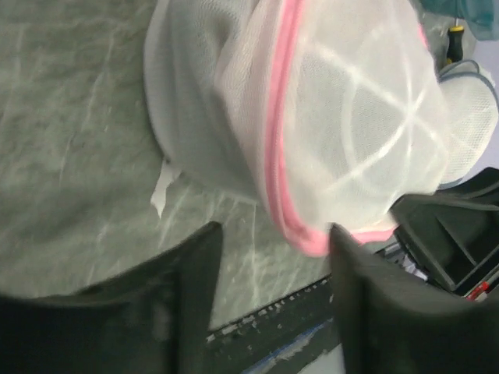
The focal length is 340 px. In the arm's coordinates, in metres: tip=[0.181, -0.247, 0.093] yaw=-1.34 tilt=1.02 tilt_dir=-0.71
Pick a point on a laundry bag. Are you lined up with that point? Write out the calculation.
Laundry bag: at (265, 124)
Spot straight below the gripper: (167, 187)
Error right in the image ~ 0.000 m
Error up in the image ~ 0.045 m
Image right, in the arm's axes = (cos(yaw), sin(yaw)) = (cos(-1.34), sin(-1.34)) = (0.229, -0.973)
Image up, in the arm's axes = (-sin(yaw), cos(yaw)) = (0.973, 0.229)
Move = error right * image right + error up * image up = 0.000 * (0.229, -0.973) + 0.045 * (0.973, 0.229) = (0.044, 0.010) m
Goal = tip + move = (0.181, -0.247) + (0.044, 0.010) = (0.225, -0.237) m
Length of the move = sqrt(0.044**2 + 0.010**2) = 0.045 m
Lined up (within 0.02 m)? 0.045 >= 0.02, so no
